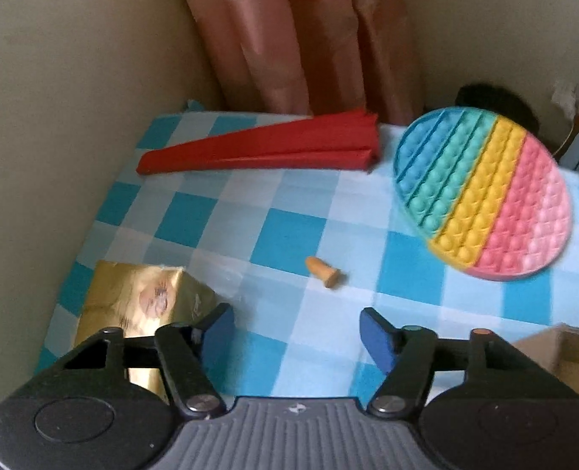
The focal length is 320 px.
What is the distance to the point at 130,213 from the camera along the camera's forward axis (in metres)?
0.320

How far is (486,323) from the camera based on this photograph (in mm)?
205

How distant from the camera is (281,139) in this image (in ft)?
0.992

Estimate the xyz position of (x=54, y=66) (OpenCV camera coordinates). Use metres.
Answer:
(-0.243, -0.173, 0.223)

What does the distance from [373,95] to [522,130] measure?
14.89 inches

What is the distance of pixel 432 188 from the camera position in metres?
0.256

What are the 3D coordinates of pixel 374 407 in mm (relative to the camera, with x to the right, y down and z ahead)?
(19, 38, 61)

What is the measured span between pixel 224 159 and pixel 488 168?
0.263 meters

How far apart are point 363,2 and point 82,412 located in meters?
0.610

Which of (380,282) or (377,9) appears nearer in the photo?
(380,282)

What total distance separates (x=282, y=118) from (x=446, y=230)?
213mm

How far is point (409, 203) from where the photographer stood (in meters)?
0.256

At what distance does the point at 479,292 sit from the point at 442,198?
87mm

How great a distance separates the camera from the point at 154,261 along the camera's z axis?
0.936 feet

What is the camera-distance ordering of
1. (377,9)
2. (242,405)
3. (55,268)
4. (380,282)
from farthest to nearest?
(377,9), (55,268), (380,282), (242,405)

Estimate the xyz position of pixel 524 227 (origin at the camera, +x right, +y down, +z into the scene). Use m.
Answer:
(0.208, -0.007, 0.223)

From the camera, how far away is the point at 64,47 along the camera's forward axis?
22.4 centimetres

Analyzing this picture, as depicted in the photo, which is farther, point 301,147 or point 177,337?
point 301,147

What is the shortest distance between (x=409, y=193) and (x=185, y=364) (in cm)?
23.3

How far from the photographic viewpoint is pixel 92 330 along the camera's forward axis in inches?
7.72

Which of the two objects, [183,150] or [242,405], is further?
[183,150]

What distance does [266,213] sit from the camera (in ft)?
0.941

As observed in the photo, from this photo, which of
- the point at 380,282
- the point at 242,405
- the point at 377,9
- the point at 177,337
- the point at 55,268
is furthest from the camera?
the point at 377,9
